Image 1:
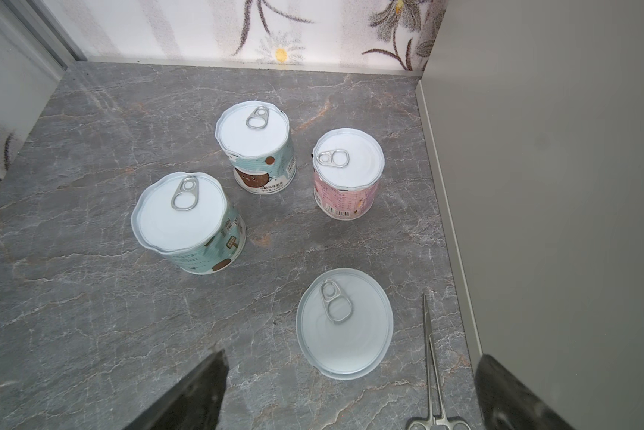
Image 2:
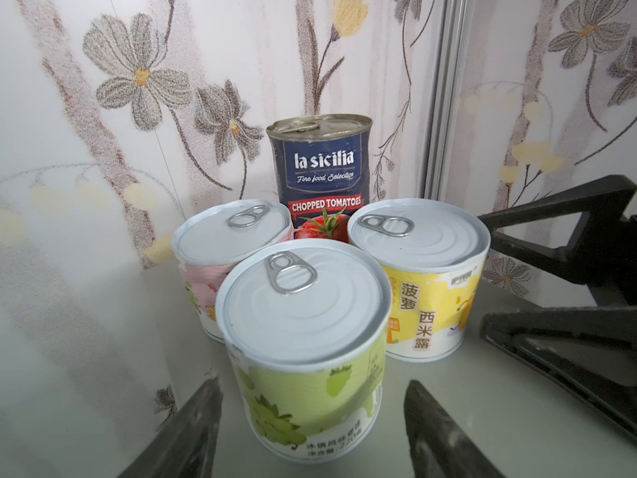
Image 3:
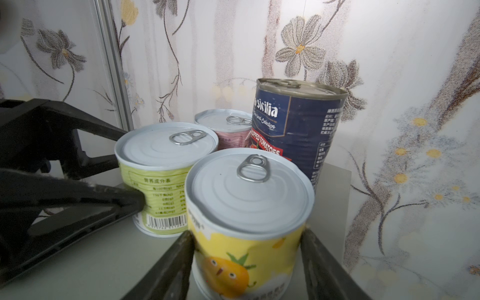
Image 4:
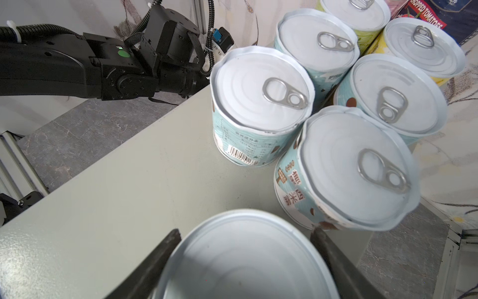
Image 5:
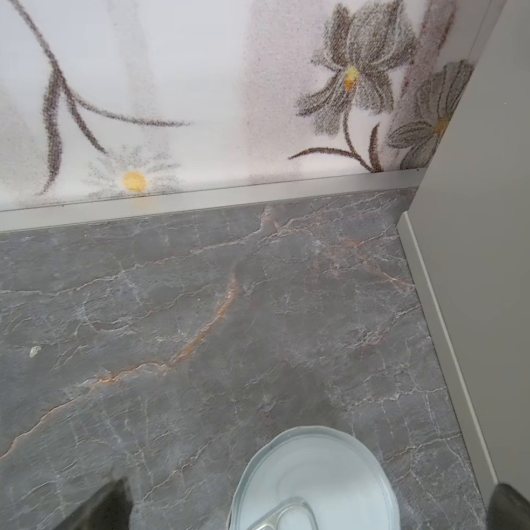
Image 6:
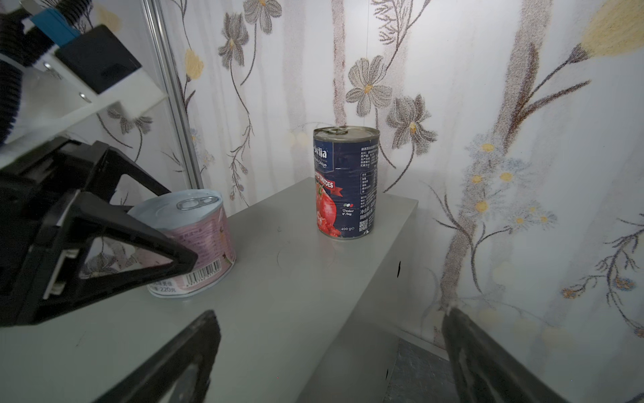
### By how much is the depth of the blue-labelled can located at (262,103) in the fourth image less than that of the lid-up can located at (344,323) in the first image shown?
3.1 inches.

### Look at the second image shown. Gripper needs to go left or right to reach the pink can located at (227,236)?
Left.

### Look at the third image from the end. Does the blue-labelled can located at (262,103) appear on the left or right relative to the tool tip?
Right.

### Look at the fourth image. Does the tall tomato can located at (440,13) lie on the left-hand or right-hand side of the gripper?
Right.

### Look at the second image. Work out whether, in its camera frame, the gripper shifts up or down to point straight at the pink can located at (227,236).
Up.

